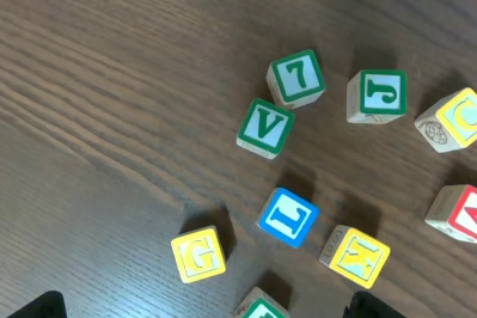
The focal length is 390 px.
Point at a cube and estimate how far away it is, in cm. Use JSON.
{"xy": [293, 75], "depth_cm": 25.8}
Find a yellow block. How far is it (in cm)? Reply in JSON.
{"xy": [197, 254], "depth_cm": 25.5}
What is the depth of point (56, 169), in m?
0.296
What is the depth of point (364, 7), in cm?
28.8
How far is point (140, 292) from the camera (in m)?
0.286
